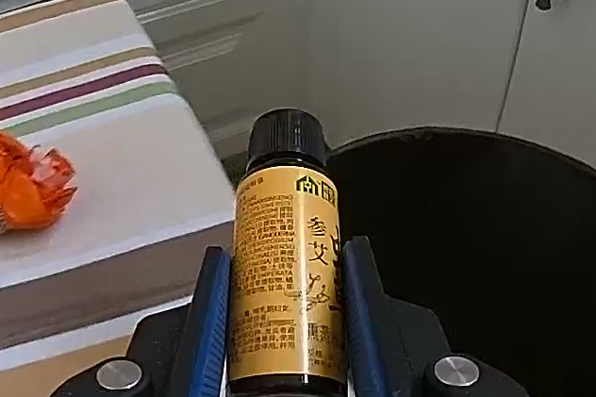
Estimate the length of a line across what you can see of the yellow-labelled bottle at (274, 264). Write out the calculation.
True size ≈ 2.1 cm
Edge pixels: (233, 264), (338, 264)
Size in the image = 338 − 233 = 105 px
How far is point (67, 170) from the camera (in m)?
0.221
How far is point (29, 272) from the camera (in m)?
0.209
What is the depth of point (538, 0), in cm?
45.6
